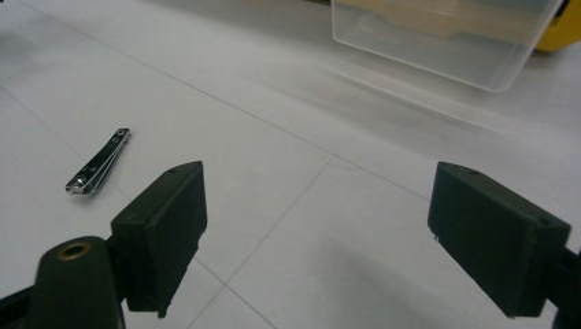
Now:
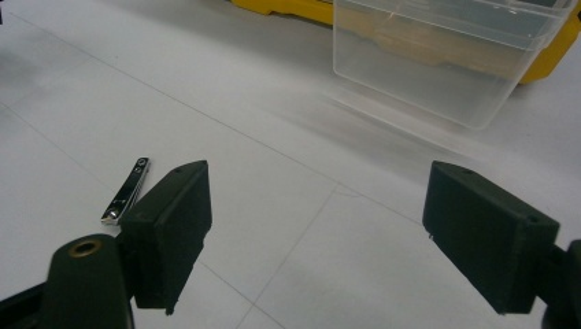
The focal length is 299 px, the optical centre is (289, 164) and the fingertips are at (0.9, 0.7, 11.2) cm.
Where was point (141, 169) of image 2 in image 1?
[120, 139]
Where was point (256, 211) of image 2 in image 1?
[239, 184]
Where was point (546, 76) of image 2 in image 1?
[575, 41]
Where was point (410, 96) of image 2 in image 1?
[418, 61]
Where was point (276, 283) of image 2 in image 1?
[253, 261]
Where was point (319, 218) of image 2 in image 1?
[310, 192]
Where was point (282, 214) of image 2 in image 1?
[268, 187]
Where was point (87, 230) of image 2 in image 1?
[52, 201]
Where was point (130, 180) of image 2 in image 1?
[106, 149]
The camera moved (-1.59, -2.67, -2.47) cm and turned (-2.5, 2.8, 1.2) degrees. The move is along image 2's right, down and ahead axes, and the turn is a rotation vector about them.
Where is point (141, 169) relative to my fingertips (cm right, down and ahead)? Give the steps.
Same point in image 1: (120, 139)
Lens distortion: small
With the camera's turn undone = (120, 139) rotated by (2.5, -2.8, -1.2) degrees = (99, 129)
Shift in x = 99 - 141 = -42 px
Pixels from centre = 99 - 289 = -190 px
Depth = (focal length * move right - pixels from centre * move ahead) / shift = (299 * (-1.59) - (-190) * (-2.47)) / (-42) = (-475.41 - 469.3) / (-42) = -944.71 / (-42) = 22.5 cm
Right of the camera = (x - centre x) * depth / focal length = (141 - 289) * 22.5 / 299 = -11.1 cm
Down from the camera = (y - centre y) * depth / focal length = (169 - 164) * 22.5 / 299 = 0.4 cm
Offset = (right, down, depth) - fingertips = (-11.1, 0.4, 22.5) - (0.9, 0.7, 11.2) = (-12.0, -0.3, 11.3) cm
Is that point where the fingertips would close? no
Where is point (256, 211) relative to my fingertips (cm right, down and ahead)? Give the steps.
Same point in image 1: (239, 184)
Lens distortion: small
With the camera's turn undone = (239, 184) rotated by (2.5, -2.8, -1.2) degrees = (224, 172)
Shift in y = 172 - 211 = -39 px
Pixels from centre = 172 - 164 = 8 px
Depth = (focal length * move down - pixels from centre * move ahead) / shift = (299 * (-2.67) - 8 * (-2.47)) / (-39) = (-798.33 - (-19.76)) / (-39) = -778.57 / (-39) = 20.0 cm
Right of the camera = (x - centre x) * depth / focal length = (256 - 289) * 20.0 / 299 = -2.2 cm
Down from the camera = (y - centre y) * depth / focal length = (211 - 164) * 20.0 / 299 = 3.1 cm
Offset = (right, down, depth) - fingertips = (-2.2, 3.1, 20.0) - (0.9, 0.7, 11.2) = (-3.1, 2.4, 8.8) cm
Is that point where the fingertips would close? no
